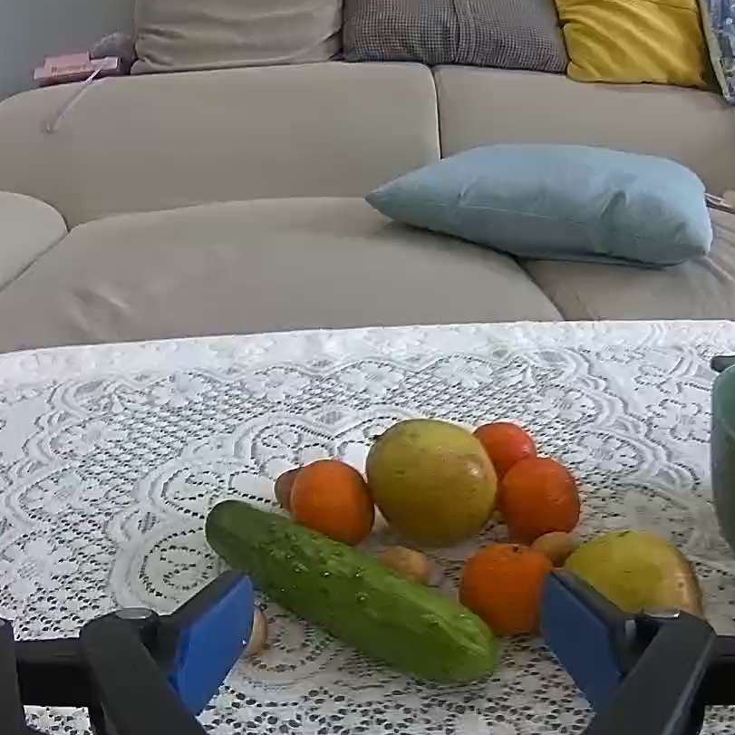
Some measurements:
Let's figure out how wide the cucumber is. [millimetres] 38 mm.
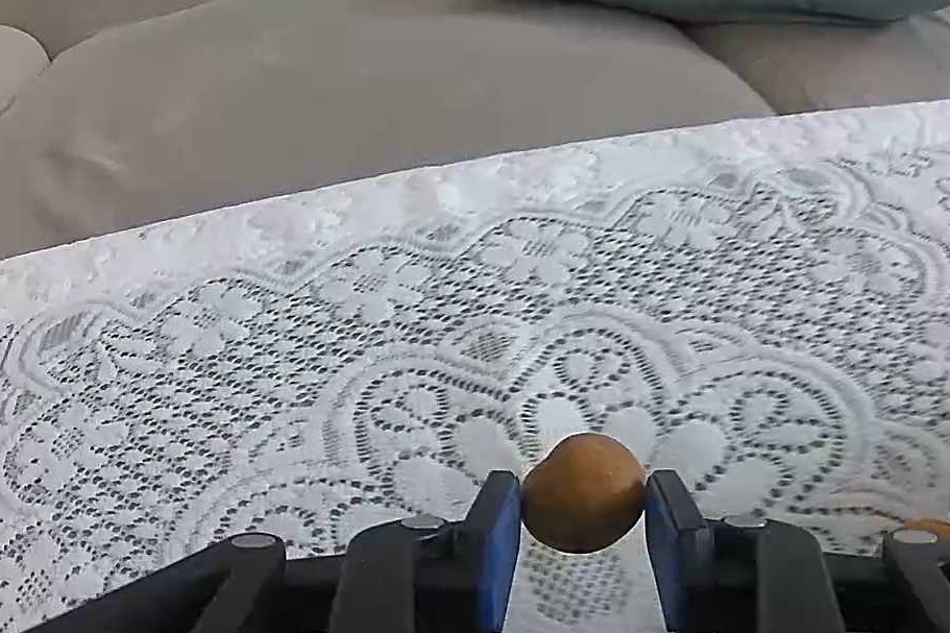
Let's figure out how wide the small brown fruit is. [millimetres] 26 mm.
